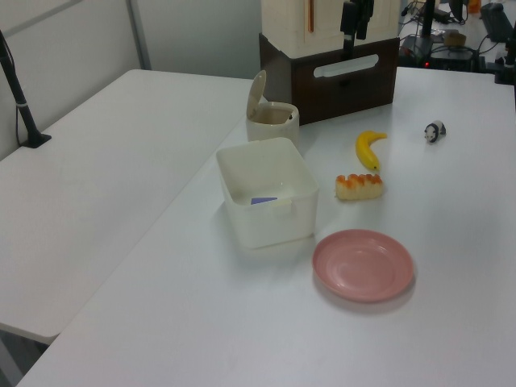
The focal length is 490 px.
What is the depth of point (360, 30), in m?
1.134
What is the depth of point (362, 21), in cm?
112.4
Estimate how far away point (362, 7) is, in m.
1.043
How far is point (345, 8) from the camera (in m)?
1.013
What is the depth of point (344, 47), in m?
1.069
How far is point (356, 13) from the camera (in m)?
1.043
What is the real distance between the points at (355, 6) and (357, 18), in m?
0.040
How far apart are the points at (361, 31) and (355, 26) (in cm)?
9.6
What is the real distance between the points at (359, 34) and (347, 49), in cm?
9.3
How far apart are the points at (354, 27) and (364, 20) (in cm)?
9.7
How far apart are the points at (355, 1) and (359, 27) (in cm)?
11.2
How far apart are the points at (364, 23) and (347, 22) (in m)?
0.091
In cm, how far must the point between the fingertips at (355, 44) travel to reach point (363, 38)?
4.4
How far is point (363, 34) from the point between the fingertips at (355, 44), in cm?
4.5
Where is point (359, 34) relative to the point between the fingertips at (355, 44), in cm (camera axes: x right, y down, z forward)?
1.5, -3.3, 2.8
